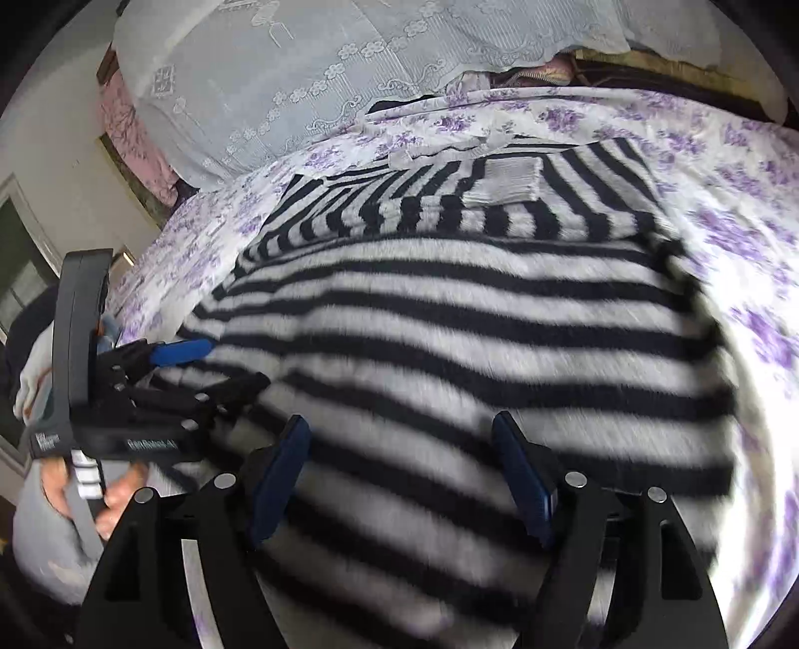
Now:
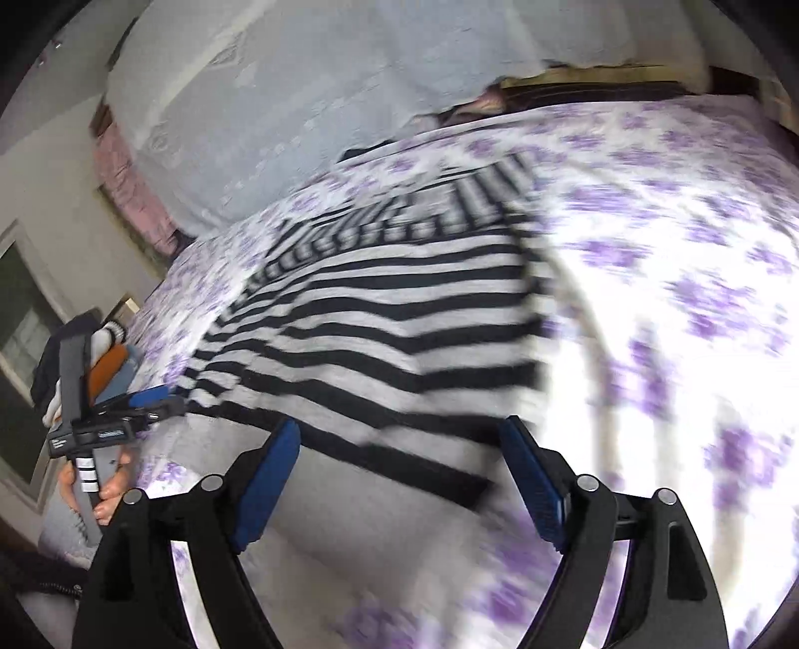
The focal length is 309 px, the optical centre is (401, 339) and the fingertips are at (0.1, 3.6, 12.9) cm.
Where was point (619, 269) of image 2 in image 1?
[783, 372]
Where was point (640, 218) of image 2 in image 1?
[782, 283]
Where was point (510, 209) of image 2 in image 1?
[658, 226]
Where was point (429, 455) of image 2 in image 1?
out of view
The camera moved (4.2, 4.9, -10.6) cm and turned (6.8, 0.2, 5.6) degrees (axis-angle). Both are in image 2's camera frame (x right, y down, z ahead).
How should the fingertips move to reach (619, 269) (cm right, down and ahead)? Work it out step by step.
Same point in image 1: (783, 372)
Lens distortion: too large to triangulate
Depth by eye ~ 15.9 cm
Right of the camera ~ 14.1 cm
Down from the camera ~ -4.5 cm
From the fingertips = (right, down, depth) - fingertips = (14.1, -4.5, 15.9) - (0.1, 3.6, 12.9) = (14.0, -8.1, 3.0) cm
Would the fingertips close on that exact spot? no
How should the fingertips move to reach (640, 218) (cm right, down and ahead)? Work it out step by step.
Same point in image 1: (782, 283)
Lens distortion: too large to triangulate
Depth by eye ~ 18.5 cm
Right of the camera ~ 20.1 cm
Down from the camera ~ -10.1 cm
From the fingertips = (right, down, depth) - fingertips = (20.1, -10.1, 18.5) - (0.1, 3.6, 12.9) = (20.0, -13.7, 5.6) cm
Would the fingertips close on that exact spot? no
